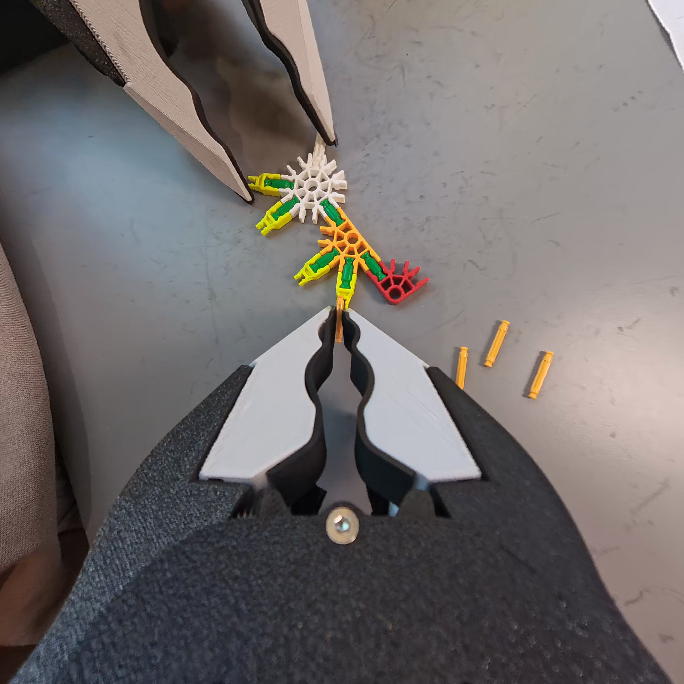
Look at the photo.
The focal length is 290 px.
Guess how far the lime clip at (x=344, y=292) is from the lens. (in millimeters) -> Depth: 156 mm.
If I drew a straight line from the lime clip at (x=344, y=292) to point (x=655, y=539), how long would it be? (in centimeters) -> Looks like 19.6 cm.
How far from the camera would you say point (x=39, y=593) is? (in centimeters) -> Its depth is about 14.6 cm.
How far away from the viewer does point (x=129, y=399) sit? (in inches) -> It's 6.5 in away.
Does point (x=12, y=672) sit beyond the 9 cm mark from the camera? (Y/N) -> Y
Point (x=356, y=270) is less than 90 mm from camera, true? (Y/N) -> N
